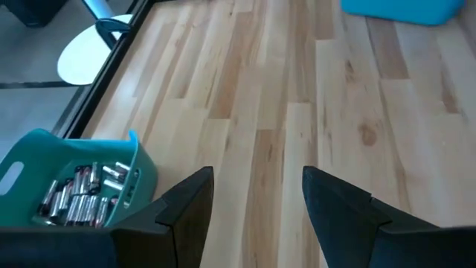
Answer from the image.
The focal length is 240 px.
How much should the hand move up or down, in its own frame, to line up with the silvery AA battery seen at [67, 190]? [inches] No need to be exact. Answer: down 6
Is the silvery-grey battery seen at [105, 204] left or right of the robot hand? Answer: left
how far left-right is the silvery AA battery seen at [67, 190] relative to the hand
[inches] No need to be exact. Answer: left 11
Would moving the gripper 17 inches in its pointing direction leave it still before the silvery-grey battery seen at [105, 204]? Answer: No
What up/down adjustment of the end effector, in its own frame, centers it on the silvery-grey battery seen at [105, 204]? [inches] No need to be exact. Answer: down 6
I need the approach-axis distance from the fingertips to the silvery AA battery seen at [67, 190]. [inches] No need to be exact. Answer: 8
